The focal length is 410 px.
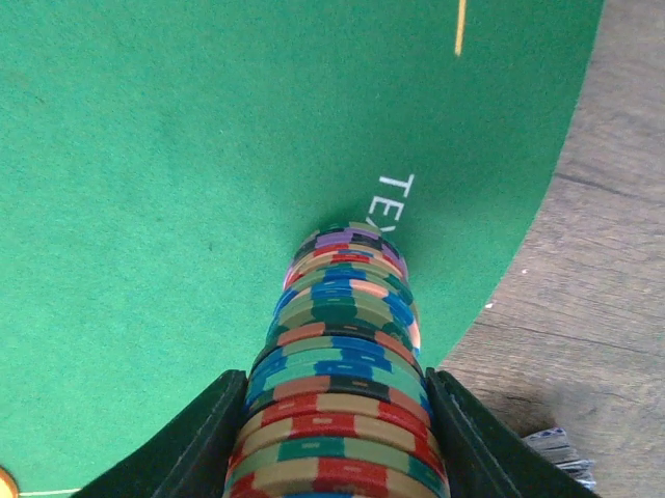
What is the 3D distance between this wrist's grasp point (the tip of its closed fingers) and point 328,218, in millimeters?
60

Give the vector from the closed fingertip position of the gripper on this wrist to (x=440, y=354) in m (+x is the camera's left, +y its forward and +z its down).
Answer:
(-0.042, 0.064, 0.007)

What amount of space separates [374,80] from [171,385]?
14.6cm

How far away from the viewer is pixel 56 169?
0.131 m

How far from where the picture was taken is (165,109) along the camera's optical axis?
0.398ft

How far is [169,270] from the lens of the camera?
0.147 metres

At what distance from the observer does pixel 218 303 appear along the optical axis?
0.153m

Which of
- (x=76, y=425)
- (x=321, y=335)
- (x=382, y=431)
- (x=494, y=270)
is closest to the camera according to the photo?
(x=382, y=431)

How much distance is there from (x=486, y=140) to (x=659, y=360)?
0.119 metres

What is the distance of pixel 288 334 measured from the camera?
0.089 metres

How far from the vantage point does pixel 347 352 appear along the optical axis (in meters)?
0.081

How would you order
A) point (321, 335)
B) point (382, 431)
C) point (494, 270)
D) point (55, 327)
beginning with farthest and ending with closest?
1. point (55, 327)
2. point (494, 270)
3. point (321, 335)
4. point (382, 431)

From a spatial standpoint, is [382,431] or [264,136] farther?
[264,136]

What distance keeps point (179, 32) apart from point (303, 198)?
0.194 ft

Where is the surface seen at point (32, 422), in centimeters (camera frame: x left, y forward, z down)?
(14.0, 18.8, 8.2)

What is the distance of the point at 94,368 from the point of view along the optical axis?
0.171m

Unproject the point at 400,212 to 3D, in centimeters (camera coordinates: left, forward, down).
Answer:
(-2.3, 13.3, -1.2)

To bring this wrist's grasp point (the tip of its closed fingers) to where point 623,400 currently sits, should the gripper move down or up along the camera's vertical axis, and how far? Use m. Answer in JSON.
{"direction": "down", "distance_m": 0.030}

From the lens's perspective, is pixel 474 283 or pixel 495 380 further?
pixel 495 380

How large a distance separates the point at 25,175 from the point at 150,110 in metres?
0.051

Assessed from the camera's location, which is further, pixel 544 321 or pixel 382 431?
pixel 544 321

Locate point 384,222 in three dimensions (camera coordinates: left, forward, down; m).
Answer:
(-0.018, 0.135, -0.009)

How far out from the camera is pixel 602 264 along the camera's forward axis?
14.1 cm

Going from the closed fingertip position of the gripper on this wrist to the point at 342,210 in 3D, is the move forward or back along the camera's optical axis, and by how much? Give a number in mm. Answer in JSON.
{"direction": "forward", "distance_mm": 39}

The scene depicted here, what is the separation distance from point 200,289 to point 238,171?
0.161 ft

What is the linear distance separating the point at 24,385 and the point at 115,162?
0.121 metres

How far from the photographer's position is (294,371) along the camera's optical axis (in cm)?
7.8
